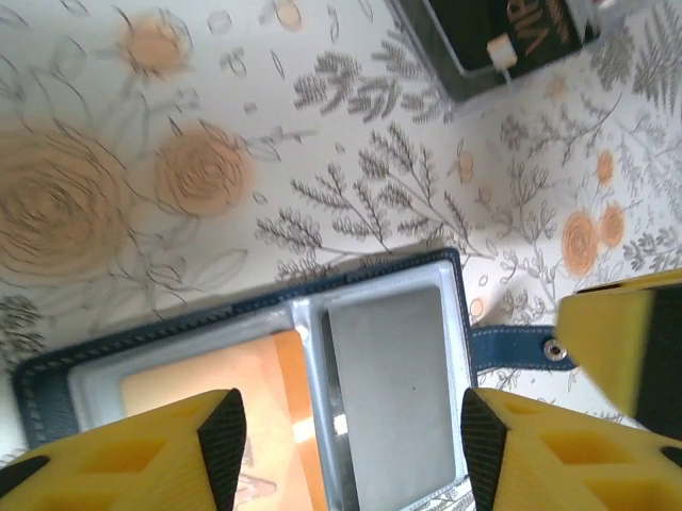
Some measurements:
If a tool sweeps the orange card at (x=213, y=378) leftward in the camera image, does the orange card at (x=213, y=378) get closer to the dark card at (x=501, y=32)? no
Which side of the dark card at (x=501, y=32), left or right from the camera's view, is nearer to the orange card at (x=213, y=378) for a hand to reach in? left
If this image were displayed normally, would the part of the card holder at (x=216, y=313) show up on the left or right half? left
